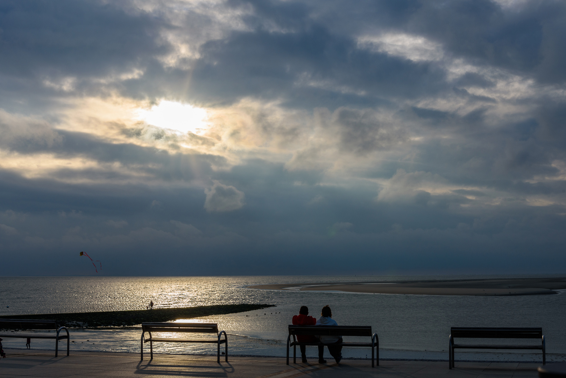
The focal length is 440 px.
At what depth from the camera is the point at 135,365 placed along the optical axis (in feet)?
37.9

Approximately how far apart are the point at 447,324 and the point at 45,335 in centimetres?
2689

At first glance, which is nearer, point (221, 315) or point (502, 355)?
point (502, 355)

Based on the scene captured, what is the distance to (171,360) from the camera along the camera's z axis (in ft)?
41.5

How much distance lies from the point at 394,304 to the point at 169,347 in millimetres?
42613

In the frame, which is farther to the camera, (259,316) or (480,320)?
(259,316)

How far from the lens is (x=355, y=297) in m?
75.1

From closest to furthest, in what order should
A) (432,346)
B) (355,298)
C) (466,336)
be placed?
1. (466,336)
2. (432,346)
3. (355,298)

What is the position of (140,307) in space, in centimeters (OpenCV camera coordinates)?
(-2278, 1882, 7050)

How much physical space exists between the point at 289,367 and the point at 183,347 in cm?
894

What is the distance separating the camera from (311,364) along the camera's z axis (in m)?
11.8

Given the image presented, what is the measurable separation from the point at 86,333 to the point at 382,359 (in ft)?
65.3

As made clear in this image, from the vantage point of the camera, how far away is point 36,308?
68750 millimetres

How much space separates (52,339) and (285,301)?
51765mm

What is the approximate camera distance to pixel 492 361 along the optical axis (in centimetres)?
1341

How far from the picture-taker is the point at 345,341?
78.4 feet

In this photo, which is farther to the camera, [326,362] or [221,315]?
[221,315]

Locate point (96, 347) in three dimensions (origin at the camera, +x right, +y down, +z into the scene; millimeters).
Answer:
(-7721, 6551, 18266)

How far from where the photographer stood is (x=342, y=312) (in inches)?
1827

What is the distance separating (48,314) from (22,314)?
730 inches

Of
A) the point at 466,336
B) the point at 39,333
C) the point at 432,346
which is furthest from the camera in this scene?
the point at 39,333

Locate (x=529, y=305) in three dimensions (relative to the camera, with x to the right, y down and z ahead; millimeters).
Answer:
(29432, 13829, 52750)

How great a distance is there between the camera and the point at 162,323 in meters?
12.3
